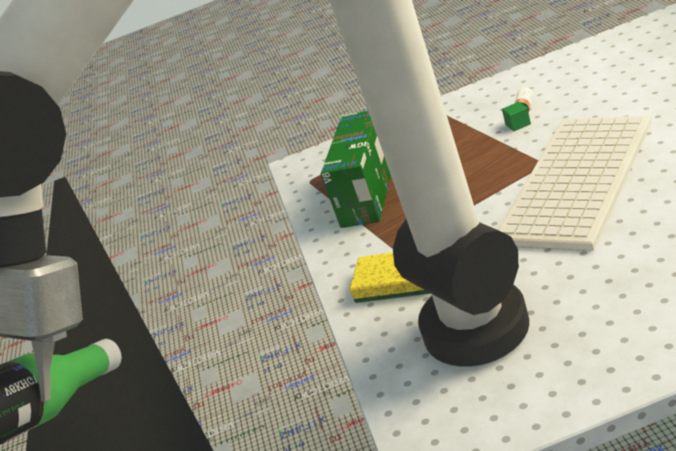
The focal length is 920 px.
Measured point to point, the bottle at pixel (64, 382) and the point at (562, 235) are 0.64m apart.
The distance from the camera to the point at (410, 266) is 1.00m.
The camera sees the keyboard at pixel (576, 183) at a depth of 1.23m.
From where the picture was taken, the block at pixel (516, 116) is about 1.41m away.
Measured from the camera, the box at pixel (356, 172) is 1.28m away.
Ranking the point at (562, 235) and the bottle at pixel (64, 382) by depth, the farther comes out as the point at (562, 235).
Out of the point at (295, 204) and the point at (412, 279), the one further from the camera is the point at (295, 204).
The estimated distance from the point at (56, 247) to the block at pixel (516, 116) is 0.71m.
